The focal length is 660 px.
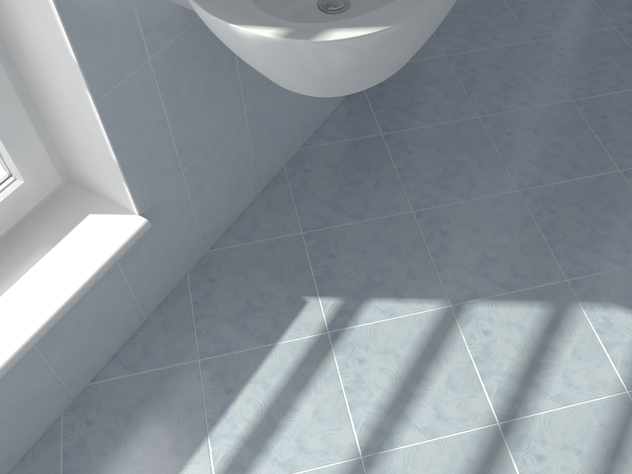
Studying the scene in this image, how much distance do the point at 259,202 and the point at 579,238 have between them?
0.93 m

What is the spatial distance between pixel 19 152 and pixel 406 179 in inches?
42.5

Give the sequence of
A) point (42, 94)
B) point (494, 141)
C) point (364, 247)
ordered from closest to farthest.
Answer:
point (42, 94)
point (364, 247)
point (494, 141)

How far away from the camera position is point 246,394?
63.6 inches

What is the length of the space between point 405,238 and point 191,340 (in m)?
0.65

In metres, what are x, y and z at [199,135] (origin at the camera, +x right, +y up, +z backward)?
(-0.28, 0.24, -1.61)

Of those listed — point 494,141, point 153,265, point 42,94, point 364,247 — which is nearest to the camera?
point 42,94

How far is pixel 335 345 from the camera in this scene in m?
1.68

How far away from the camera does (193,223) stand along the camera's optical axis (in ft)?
5.75

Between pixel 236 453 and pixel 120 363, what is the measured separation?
39 cm

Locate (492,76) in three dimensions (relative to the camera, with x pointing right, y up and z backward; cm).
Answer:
(62, 56, -229)

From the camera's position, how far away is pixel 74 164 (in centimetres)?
153

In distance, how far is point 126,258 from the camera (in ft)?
5.14

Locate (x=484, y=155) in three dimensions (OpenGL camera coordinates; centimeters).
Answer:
(53, 26, -207)

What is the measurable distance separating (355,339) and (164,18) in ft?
2.90

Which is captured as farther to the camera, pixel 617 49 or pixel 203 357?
pixel 617 49

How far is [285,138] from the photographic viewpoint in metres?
2.00

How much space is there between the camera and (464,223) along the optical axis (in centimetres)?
191

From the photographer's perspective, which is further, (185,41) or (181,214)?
(181,214)

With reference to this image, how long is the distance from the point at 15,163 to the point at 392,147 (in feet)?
3.66

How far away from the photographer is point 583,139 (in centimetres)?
209

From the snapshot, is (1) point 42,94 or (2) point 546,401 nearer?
(1) point 42,94

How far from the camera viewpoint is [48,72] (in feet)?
4.22
